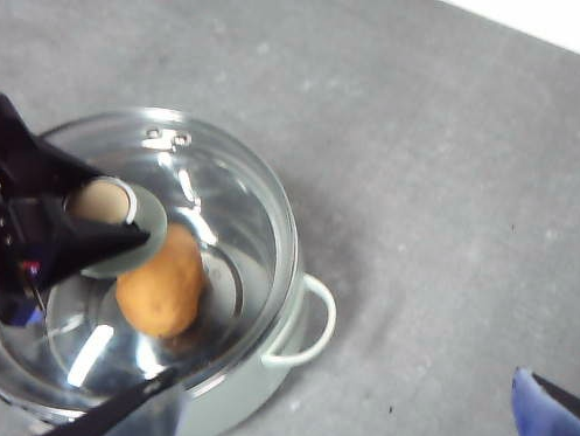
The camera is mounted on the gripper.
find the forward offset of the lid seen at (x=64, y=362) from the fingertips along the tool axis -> 25.8cm
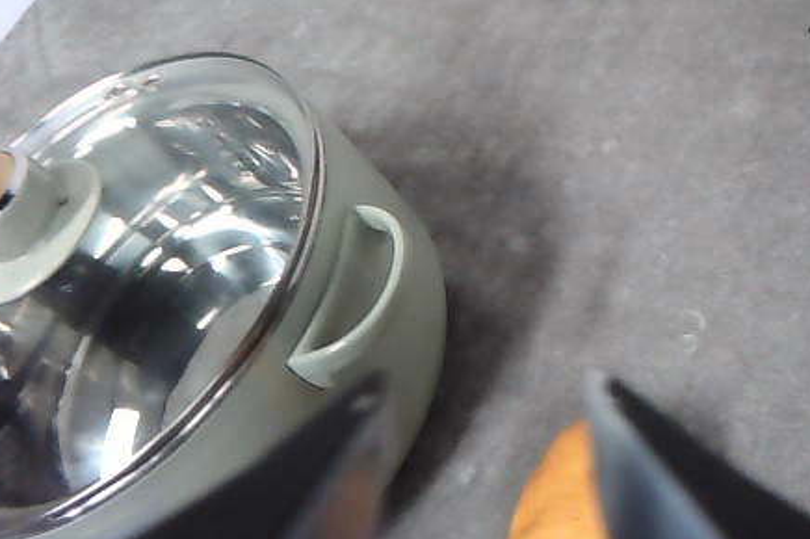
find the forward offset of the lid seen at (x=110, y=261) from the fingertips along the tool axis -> 29.4cm
